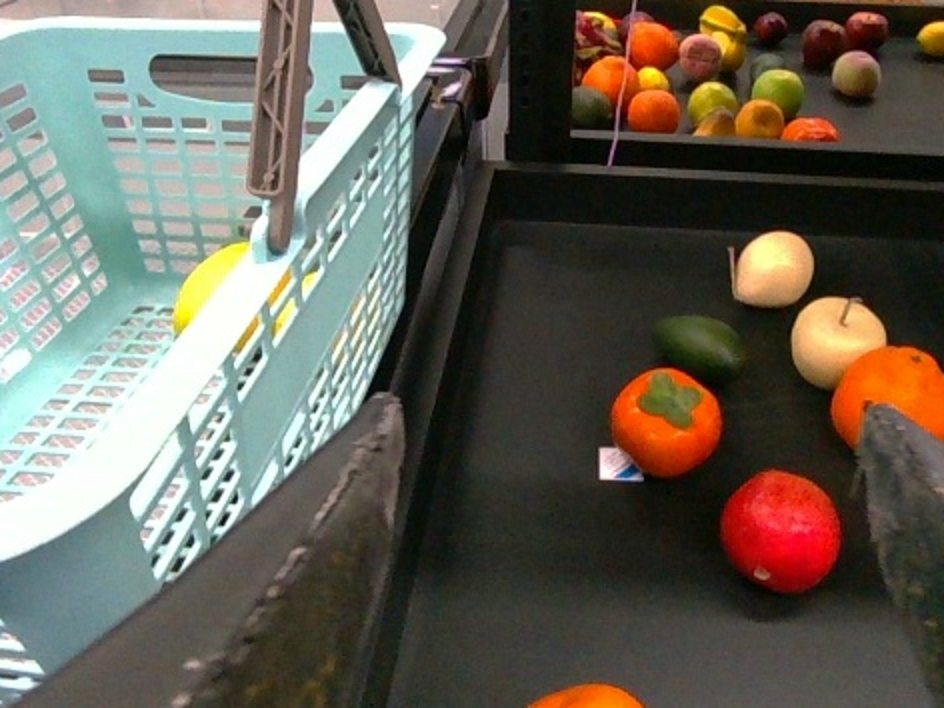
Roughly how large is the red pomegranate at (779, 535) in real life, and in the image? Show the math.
Physical span ≈ 7.9 cm
Endpoints: (747, 576), (818, 487)
Apparent span = √((818 − 747)² + (576 − 487)²) = 114 px
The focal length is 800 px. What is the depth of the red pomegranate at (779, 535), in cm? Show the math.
Depth = focal length × physical span / apparent span = 800 × 7.9 / 114 = 55.4 cm
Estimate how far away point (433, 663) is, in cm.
50.9
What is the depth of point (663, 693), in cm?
49.7
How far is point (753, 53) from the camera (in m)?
1.561
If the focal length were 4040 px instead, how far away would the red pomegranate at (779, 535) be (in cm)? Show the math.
Depth = focal length × physical span / apparent span = 4040 × 7.9 / 114 = 280.0 cm
